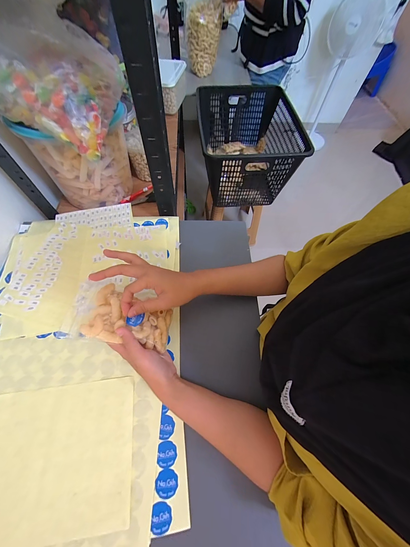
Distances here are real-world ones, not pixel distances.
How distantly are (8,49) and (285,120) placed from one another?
1.049 metres

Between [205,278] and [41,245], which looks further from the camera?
[41,245]

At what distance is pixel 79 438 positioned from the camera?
282 millimetres

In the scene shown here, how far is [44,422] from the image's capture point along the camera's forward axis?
29.0 cm

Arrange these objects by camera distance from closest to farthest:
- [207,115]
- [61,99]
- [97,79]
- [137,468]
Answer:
[137,468] < [61,99] < [97,79] < [207,115]

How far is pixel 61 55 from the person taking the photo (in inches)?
11.77

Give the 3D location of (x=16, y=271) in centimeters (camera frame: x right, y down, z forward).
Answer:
(-36.1, -0.3, 39.0)

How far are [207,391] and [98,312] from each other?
0.190 meters

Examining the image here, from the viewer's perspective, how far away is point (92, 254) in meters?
0.404

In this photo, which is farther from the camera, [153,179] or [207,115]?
[207,115]

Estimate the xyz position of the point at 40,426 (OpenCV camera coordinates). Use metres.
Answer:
(-0.232, 0.215, 0.287)

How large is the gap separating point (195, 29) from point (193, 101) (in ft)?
1.047

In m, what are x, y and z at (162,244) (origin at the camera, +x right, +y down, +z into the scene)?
(-0.090, -0.060, 0.428)

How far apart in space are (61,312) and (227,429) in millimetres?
324

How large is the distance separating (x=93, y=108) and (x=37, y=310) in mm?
350

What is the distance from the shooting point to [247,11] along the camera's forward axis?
1077 millimetres

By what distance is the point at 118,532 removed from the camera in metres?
0.244

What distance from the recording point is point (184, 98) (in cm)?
107.8

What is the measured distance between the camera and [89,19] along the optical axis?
0.424 m

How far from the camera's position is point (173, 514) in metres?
0.255

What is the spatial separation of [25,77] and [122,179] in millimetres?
223

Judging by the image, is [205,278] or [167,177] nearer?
[205,278]

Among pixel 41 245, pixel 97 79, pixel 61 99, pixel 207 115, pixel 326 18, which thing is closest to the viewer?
pixel 61 99
